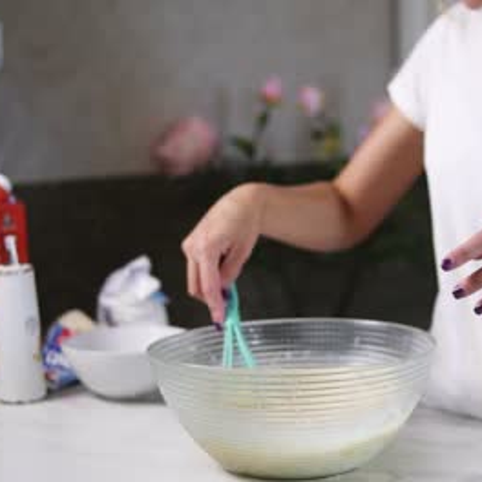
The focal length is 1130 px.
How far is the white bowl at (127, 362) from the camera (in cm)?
131.1
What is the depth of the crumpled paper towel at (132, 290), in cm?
150.7
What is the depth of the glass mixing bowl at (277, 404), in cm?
99.2
